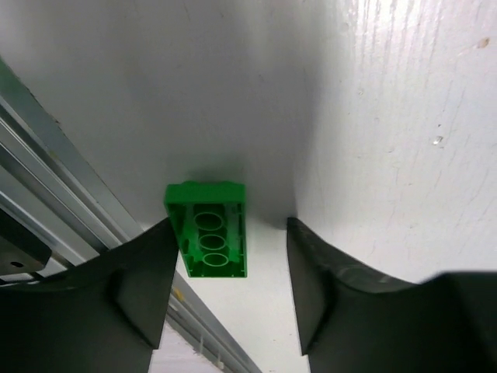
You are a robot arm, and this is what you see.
**Question:** Suppose the dark green lego at (208, 229) is pushed on its left side, camera view. Does it slide toward the metal rail at (46, 171)?
**Answer:** no

**Question:** If a tool must reach the dark green lego at (208, 229) from the side facing the metal rail at (46, 171), is that left or right, from the camera's view?
**Answer:** left

